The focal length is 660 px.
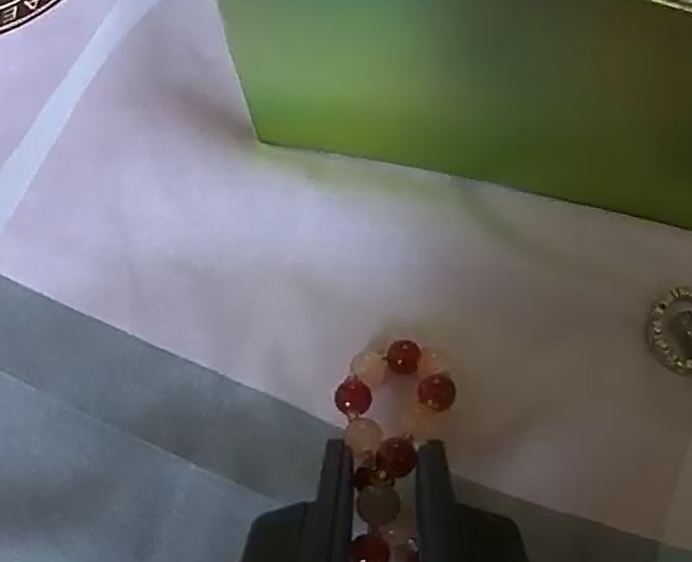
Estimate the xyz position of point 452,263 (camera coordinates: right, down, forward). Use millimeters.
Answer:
(26, -4, 159)

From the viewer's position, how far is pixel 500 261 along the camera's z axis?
158 millimetres

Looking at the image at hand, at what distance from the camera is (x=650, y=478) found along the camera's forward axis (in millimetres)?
134

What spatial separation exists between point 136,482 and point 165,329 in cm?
3.8

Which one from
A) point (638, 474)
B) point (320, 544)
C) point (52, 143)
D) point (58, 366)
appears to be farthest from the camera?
point (52, 143)

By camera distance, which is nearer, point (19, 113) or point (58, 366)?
point (58, 366)

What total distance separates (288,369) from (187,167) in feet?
0.21

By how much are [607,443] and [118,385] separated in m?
0.12

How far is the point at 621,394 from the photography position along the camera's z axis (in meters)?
0.14

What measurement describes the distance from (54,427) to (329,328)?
7.3cm

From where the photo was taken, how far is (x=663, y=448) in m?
0.14

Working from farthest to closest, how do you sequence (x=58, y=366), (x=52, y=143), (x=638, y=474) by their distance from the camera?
(x=52, y=143)
(x=58, y=366)
(x=638, y=474)

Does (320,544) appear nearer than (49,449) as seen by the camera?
Yes

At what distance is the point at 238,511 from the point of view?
0.14 m

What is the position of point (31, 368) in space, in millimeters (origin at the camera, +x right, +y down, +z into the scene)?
(-81, 22, 156)

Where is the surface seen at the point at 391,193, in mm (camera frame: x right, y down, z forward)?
(11, -22, 167)

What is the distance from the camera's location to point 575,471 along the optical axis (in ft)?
0.45

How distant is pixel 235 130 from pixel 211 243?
0.116 feet

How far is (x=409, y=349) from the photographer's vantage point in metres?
0.14

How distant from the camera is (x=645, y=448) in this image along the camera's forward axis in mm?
136

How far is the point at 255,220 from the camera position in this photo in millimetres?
168

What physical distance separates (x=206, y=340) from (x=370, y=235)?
0.156ft

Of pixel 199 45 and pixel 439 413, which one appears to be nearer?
pixel 439 413
